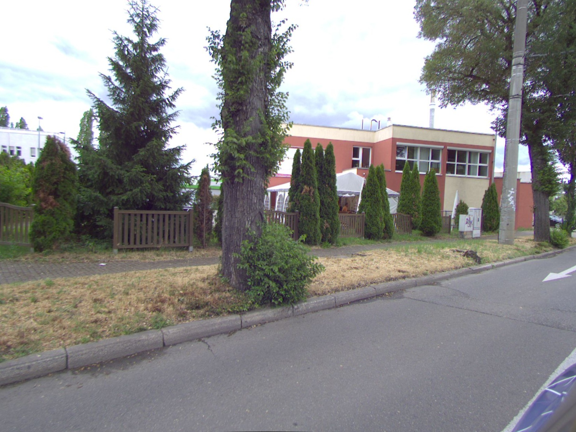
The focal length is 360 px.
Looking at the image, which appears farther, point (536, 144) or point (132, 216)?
point (536, 144)

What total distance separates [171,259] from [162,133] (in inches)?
156

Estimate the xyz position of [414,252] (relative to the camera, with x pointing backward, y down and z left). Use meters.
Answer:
(-10.72, 1.02, -3.69)

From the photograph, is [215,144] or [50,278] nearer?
[215,144]

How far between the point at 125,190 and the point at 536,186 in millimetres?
17827

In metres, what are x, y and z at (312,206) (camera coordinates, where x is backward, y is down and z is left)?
(-12.05, -0.32, -0.81)

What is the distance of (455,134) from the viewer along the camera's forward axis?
87.4 feet

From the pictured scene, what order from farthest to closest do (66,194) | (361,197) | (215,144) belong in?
(361,197), (66,194), (215,144)

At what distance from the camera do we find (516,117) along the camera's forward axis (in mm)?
14903

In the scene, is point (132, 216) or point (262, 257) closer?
point (262, 257)

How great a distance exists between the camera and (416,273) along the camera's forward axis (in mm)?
8100

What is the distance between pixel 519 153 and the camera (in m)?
14.9

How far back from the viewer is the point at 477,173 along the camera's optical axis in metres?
27.5

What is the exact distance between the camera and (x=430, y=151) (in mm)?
26586

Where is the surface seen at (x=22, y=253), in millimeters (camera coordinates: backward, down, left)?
(-7814, 816, 6037)

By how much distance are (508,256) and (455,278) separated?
4.84 metres

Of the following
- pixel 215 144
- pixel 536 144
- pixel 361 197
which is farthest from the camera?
pixel 536 144

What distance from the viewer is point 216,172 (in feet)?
16.0

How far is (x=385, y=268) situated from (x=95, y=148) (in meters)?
8.17

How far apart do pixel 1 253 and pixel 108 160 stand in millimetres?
3439

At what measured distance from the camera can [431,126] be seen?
26099 mm

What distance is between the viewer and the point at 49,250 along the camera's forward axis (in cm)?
783

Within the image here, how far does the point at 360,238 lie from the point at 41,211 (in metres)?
10.9
